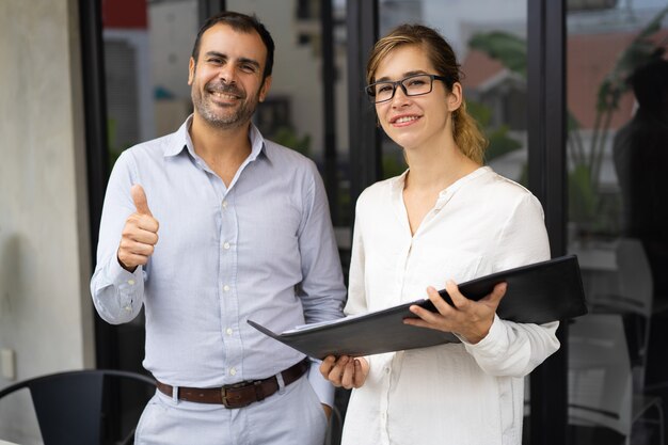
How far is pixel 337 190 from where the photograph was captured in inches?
201

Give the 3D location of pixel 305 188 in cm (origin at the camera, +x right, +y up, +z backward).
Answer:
(-8, 10, -229)

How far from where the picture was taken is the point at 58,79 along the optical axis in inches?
142

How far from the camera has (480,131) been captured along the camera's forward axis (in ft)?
6.41

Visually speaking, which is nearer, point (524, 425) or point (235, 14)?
point (235, 14)

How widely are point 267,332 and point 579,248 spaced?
11.0ft

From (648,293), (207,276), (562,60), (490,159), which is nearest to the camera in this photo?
(207,276)

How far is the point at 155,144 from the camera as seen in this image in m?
2.24

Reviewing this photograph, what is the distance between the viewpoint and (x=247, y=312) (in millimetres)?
2143

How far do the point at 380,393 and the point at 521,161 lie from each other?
10.1 ft

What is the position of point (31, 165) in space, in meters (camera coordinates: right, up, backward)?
(-1.38, 0.26, -3.73)

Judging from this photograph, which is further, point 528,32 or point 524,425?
point 524,425

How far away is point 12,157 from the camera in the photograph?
3.82 m

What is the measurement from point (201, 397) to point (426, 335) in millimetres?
755

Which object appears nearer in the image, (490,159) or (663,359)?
(663,359)

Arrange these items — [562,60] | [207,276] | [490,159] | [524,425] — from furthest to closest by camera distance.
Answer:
[490,159]
[524,425]
[562,60]
[207,276]

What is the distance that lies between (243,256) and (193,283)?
15cm

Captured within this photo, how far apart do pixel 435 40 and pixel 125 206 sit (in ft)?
2.95

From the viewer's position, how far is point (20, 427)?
3893 mm

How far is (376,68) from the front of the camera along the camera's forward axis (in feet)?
6.09

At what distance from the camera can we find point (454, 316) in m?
1.52

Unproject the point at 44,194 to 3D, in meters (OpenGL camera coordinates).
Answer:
(-1.31, 0.13, -3.70)

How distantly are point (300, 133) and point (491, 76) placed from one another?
92.6 inches
